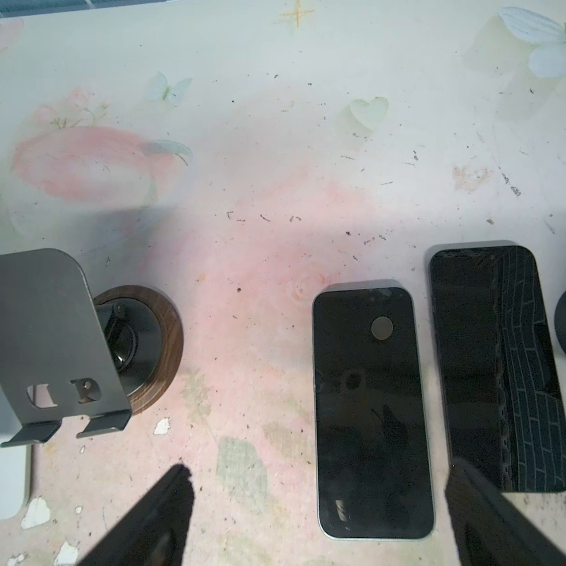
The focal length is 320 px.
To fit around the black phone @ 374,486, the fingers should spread 7.0 cm.
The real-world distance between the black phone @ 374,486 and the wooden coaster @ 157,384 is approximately 16.2 cm.
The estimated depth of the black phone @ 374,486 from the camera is 20.0 cm.
